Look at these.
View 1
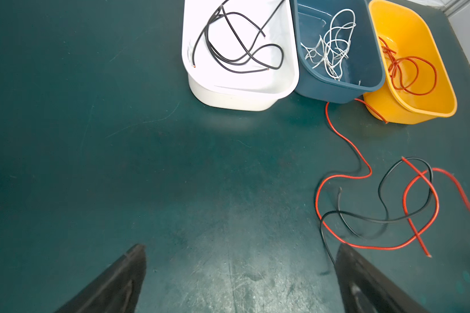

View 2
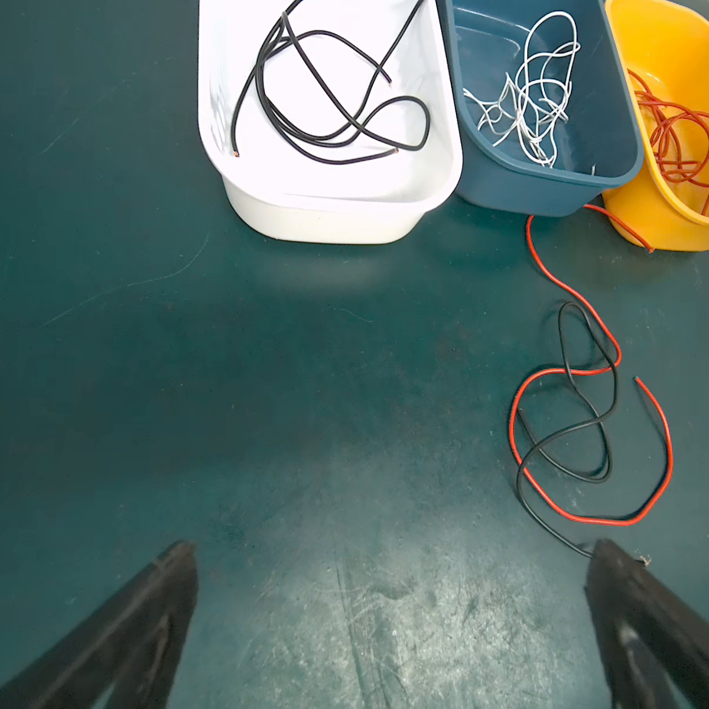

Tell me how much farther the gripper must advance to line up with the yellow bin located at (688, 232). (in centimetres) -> Approx. 28.7 centimeters.
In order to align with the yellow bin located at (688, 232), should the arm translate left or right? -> Right, as far as I can tell.
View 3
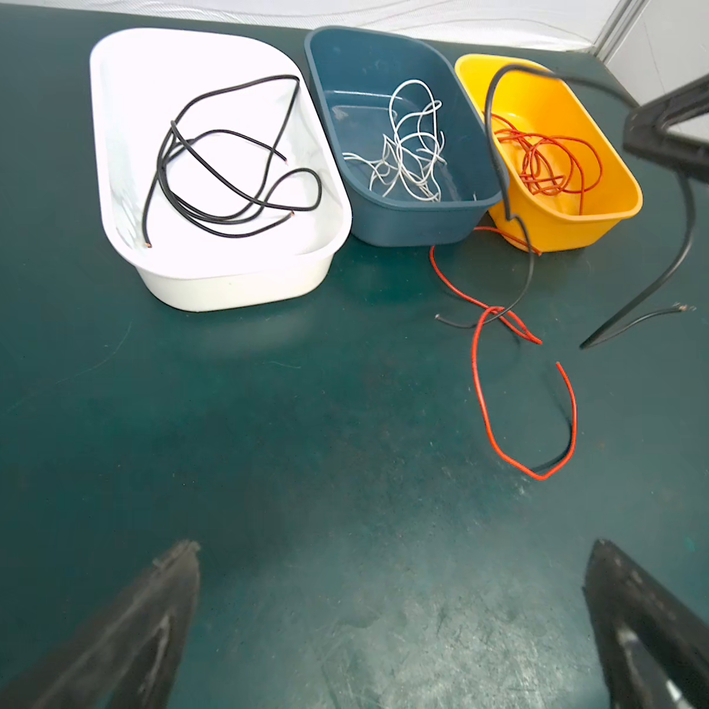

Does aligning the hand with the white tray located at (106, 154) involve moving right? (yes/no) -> No.
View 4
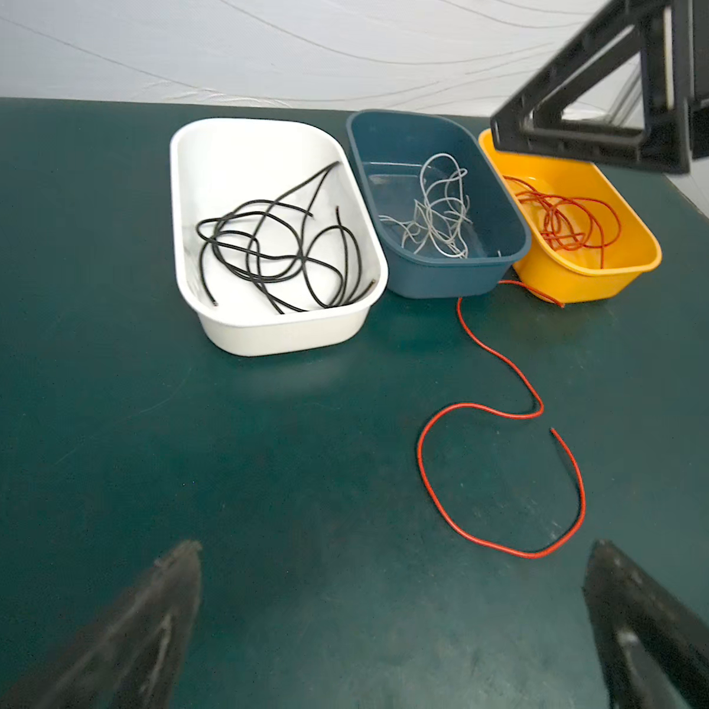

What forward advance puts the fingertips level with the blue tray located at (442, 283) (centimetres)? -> Looks like 30.8 centimeters.
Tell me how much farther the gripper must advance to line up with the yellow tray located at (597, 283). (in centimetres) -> Still 33.9 centimeters.
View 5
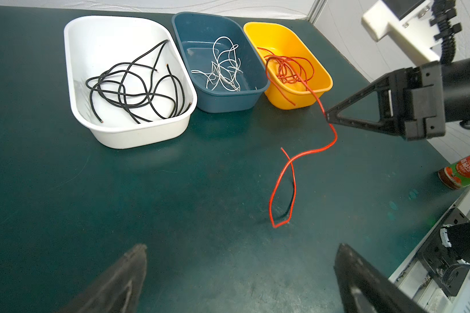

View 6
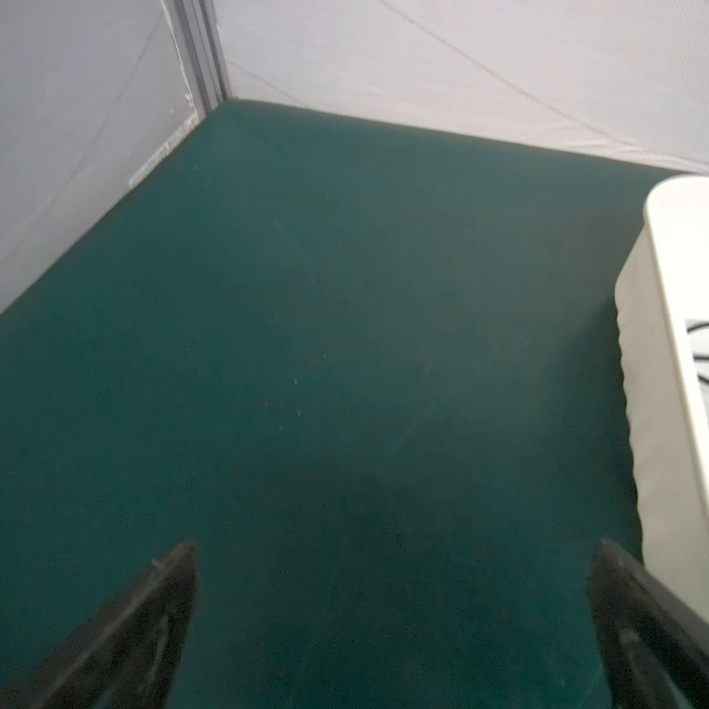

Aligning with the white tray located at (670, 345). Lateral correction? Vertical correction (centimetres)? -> 11.5 centimeters right and 1.5 centimeters up to line up with the white tray located at (670, 345).
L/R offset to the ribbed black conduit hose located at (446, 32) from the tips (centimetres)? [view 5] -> Best guess: 20.5 centimeters right.
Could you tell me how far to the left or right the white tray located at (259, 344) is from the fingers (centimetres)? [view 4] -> Should be 10.1 centimeters left.
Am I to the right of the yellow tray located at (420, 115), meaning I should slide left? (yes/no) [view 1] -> No.
